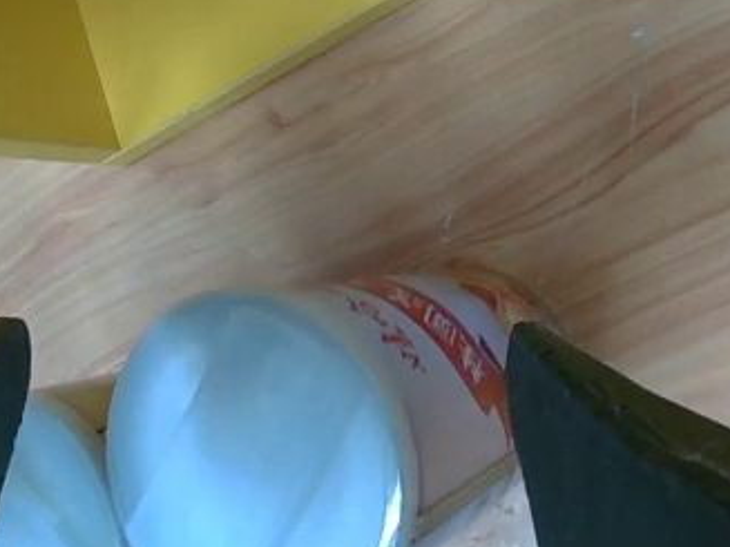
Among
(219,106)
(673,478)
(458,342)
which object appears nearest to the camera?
(673,478)

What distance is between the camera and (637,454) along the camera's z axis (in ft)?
0.315

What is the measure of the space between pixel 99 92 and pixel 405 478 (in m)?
0.217

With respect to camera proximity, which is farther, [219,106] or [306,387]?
[219,106]

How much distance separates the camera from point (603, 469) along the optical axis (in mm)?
107

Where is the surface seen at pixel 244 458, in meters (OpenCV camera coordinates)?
(-0.022, 0.033, 0.155)

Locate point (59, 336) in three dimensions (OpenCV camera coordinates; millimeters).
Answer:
(-124, 25, 345)

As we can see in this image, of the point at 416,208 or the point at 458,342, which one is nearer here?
the point at 458,342

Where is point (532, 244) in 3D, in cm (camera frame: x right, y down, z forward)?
(4.8, -0.9, 25.6)

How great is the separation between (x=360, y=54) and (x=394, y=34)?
0.043ft

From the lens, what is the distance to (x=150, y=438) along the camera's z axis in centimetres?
16.6

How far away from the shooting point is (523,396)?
0.472 feet

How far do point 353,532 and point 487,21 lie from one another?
0.166 meters

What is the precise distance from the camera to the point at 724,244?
0.232 m

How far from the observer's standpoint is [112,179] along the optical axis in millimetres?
328

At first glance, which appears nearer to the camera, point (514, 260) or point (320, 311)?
point (320, 311)

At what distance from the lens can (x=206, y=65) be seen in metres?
0.290

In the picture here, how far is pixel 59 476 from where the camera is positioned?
180 mm

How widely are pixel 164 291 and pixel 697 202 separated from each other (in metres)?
0.184

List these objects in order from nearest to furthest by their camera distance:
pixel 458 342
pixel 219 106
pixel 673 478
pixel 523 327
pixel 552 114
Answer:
pixel 673 478 → pixel 523 327 → pixel 458 342 → pixel 552 114 → pixel 219 106

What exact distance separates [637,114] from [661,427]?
0.520 ft

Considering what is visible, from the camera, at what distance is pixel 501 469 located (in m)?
0.191
